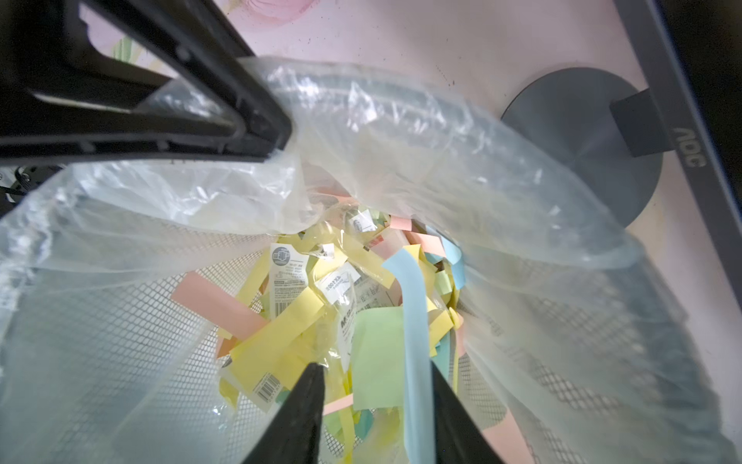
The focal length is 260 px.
Is the arm lined up on the pink note at x=429, y=242, give or take 0.026 m?
A: Yes
B: No
=> B
What's the camera's distance to the pink note at x=429, y=242?
A: 0.216 m
B: 0.021 m
C: 0.099 m
D: 0.045 m
=> A
